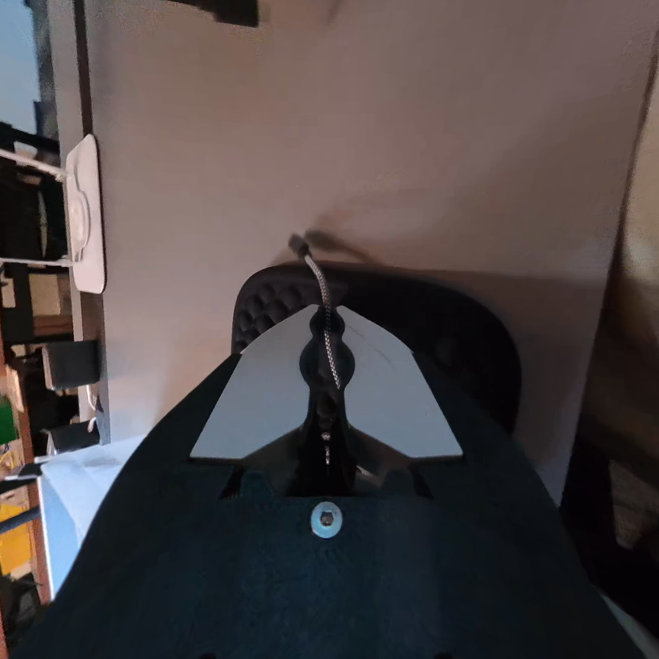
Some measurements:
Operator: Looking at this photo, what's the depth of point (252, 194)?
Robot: roughly 0.208 metres
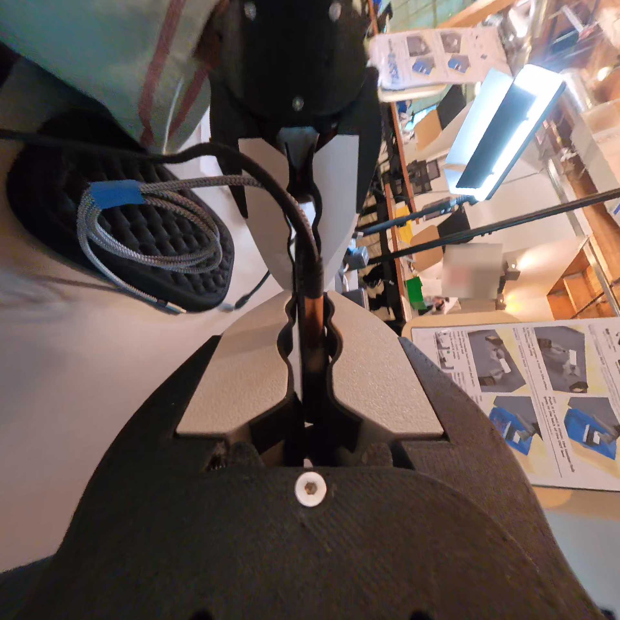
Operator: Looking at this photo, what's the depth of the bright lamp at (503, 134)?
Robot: roughly 0.632 metres
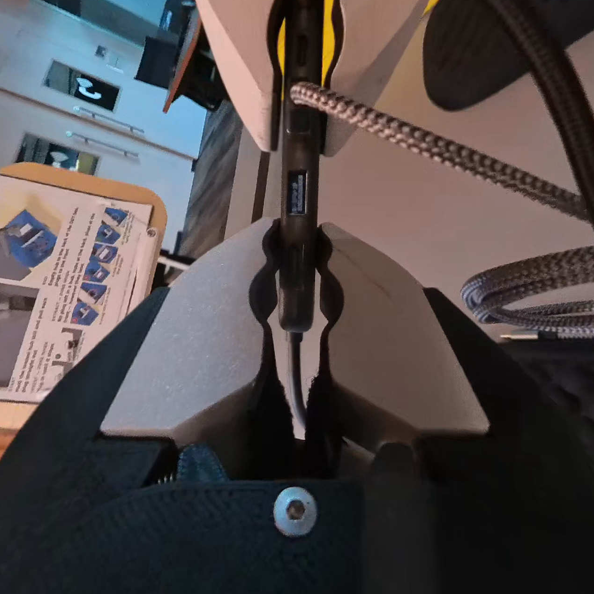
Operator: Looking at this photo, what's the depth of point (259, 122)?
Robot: roughly 0.109 metres
